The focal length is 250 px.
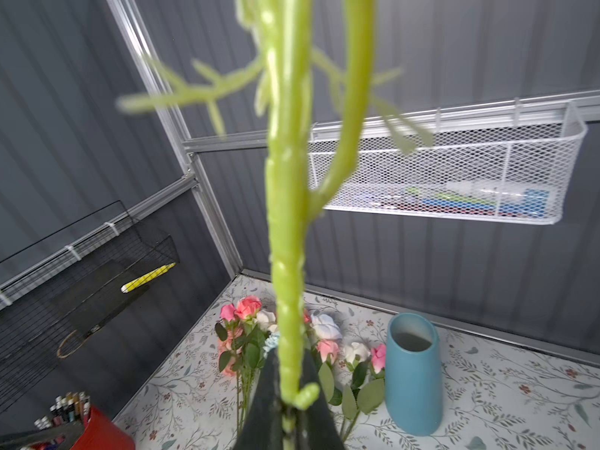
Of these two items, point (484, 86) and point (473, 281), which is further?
point (473, 281)

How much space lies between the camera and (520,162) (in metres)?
0.345

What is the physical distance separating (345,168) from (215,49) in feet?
2.086

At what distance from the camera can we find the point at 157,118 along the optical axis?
2.253 feet

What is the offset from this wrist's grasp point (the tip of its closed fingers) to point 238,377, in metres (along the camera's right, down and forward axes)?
(-0.141, 0.287, 0.500)

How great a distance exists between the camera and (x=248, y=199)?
0.772 metres

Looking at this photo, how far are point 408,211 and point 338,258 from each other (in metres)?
0.342

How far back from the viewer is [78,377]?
58.2cm

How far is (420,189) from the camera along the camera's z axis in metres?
0.434

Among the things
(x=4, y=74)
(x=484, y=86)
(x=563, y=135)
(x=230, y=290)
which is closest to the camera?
(x=563, y=135)

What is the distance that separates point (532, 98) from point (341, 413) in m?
0.594

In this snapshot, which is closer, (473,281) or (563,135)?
(563,135)

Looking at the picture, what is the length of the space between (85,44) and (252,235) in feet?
1.995

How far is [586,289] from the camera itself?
18.72 inches

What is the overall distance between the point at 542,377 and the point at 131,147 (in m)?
1.014

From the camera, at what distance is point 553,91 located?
0.353 m

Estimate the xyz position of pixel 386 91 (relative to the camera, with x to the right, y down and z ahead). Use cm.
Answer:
(15.1, -22.0, 44.3)

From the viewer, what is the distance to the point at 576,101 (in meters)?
0.330

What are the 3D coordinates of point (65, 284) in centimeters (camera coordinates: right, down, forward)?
(-51.6, 12.1, 53.6)

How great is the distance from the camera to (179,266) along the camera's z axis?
79.2 centimetres

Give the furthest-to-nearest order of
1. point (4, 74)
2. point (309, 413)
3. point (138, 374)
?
1. point (138, 374)
2. point (4, 74)
3. point (309, 413)

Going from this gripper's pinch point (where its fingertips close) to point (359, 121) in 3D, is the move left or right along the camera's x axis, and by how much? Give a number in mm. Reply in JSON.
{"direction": "right", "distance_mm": 18}

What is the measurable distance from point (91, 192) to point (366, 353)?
0.718 m

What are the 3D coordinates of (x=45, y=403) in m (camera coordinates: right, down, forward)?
(-0.554, 0.365, 0.536)

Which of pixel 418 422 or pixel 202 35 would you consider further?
pixel 202 35

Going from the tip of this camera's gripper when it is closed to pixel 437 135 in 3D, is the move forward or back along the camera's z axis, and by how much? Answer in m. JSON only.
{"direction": "forward", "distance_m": 0.320}

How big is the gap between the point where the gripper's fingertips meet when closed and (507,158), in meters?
0.365
